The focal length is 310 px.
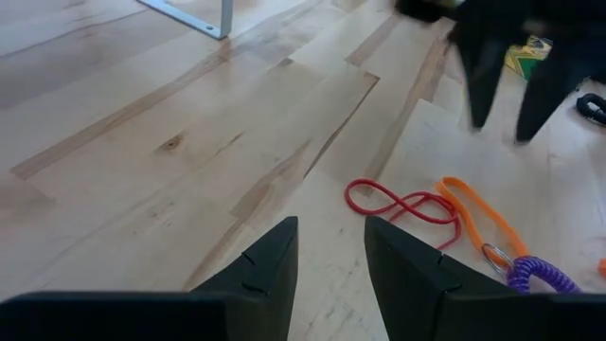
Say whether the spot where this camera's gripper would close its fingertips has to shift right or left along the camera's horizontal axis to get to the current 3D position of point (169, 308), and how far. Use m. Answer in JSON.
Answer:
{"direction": "left", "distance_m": 0.026}

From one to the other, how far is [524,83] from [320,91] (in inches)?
11.37

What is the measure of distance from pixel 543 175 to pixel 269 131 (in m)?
0.242

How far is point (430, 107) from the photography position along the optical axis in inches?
11.77

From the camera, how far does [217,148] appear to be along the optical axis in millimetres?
206

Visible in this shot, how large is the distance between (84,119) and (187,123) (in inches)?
2.46

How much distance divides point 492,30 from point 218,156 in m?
0.195

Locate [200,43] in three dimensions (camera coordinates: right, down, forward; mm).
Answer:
(-98, -121, 284)

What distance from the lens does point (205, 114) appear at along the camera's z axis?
0.225 meters

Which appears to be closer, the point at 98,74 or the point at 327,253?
the point at 327,253

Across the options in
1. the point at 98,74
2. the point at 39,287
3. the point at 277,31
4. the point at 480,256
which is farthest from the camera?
the point at 277,31

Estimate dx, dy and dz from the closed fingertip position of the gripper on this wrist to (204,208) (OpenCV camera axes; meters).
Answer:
(-0.068, 0.001, 0.065)

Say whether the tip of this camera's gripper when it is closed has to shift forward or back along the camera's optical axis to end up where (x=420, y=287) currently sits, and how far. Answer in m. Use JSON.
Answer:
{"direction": "back", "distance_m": 0.043}

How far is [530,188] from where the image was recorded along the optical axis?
252 millimetres

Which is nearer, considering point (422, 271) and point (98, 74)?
point (422, 271)

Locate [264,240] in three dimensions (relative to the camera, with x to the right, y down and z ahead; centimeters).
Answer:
(-1.1, 1.8, 8.3)

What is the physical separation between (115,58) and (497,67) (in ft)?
0.924

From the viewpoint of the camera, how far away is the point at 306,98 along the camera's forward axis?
264 millimetres

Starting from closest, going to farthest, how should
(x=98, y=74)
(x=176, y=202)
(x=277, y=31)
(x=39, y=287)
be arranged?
(x=39, y=287), (x=176, y=202), (x=98, y=74), (x=277, y=31)

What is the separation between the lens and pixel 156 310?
35mm

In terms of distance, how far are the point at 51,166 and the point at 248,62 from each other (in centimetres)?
17.2

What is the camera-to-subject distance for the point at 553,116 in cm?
34.4

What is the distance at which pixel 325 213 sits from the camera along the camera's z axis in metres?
0.191

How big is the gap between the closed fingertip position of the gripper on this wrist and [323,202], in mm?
87

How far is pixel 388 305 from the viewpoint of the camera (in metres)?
0.085

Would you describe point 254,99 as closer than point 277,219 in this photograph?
No

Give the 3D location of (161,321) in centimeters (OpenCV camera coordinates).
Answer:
(-1.7, 1.7, 3.5)
